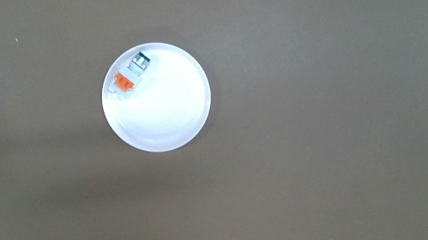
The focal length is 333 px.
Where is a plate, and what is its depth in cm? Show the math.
Position in the image: (171, 117)
Edges: (101, 97), (211, 97)
Span in pixels = 211 − 101 = 110 px
Real span ≈ 18.5 cm
Depth = focal length × real span / span in pixels = 333 × 18.5 / 110 = 56.0 cm
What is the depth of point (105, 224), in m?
0.61
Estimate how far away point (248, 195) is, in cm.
60.7
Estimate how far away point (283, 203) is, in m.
0.61
